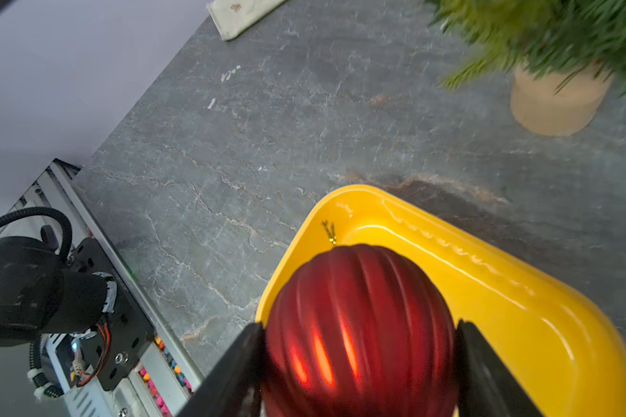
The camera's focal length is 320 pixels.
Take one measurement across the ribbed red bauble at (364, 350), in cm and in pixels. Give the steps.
True size ≈ 4.6 cm
Opposite edges: (266, 350), (453, 350)
Size in the image = 453 - 266 = 187 px
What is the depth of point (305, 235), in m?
0.291
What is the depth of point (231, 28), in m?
0.565
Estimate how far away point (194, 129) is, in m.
0.495
